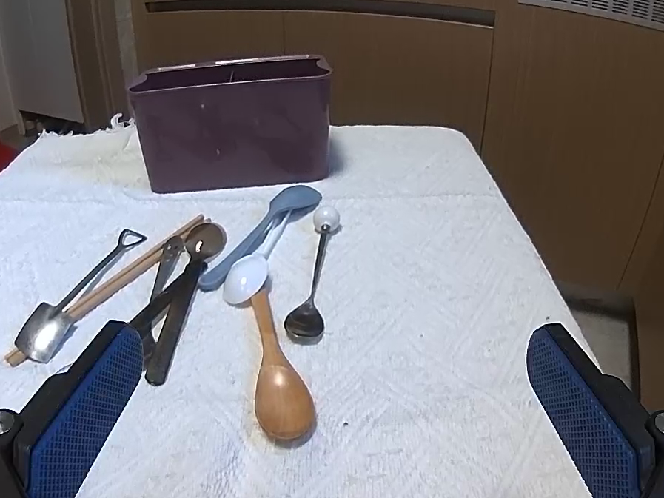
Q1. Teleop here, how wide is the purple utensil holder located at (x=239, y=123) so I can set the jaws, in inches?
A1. About 7.1 in.

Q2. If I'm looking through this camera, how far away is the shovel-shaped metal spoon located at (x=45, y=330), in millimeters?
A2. It's 252 mm away.

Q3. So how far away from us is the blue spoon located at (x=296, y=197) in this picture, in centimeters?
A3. About 39.7 cm.

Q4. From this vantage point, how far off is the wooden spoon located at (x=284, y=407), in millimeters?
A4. 209 mm.

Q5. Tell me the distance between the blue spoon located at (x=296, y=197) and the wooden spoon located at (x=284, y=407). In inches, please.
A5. roughly 8.4 in

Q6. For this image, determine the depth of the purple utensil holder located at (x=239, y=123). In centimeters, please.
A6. I'd estimate 40.6 cm.

